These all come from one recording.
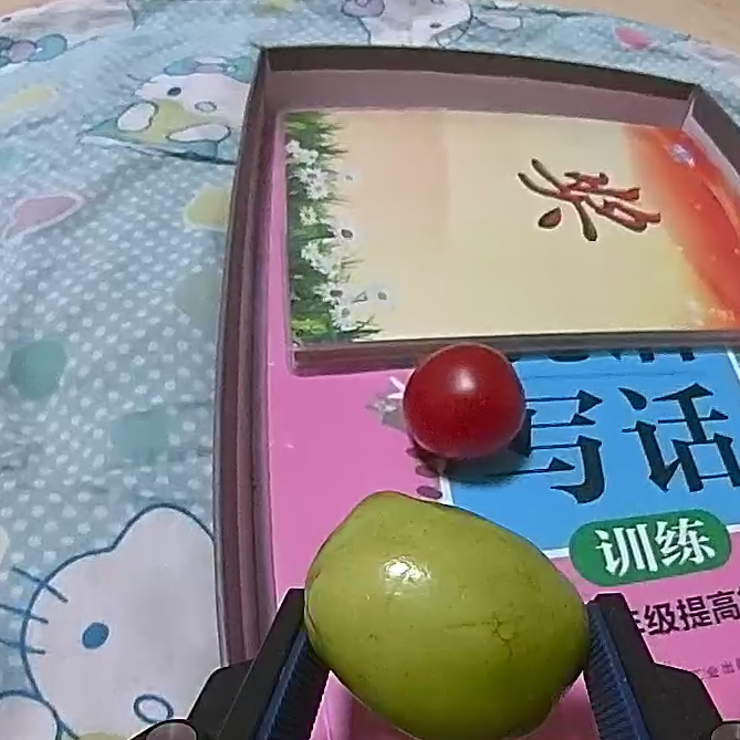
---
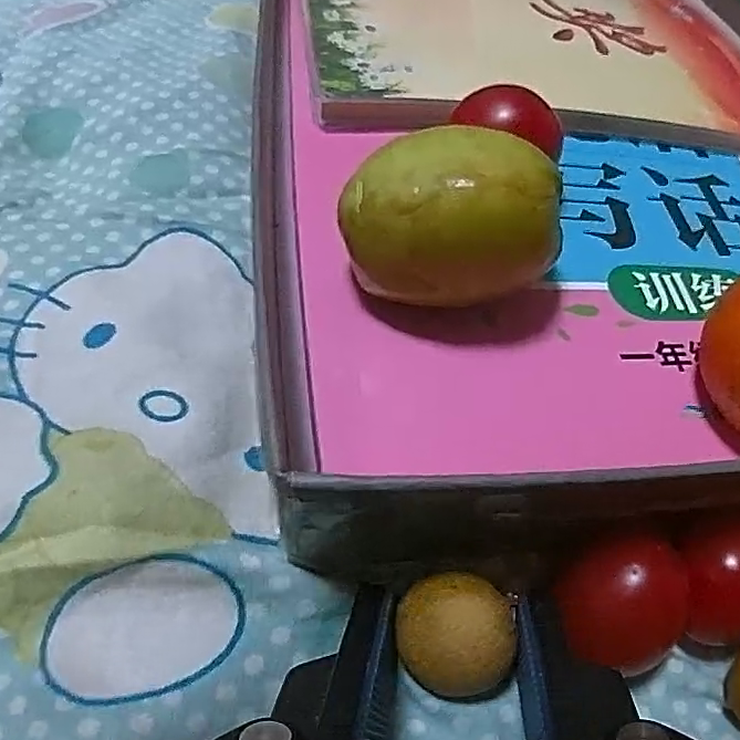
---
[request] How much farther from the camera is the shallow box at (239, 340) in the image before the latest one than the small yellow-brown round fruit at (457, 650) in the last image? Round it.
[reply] 3 inches
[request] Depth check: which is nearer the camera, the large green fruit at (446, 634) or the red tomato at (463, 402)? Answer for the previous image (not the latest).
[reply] The large green fruit
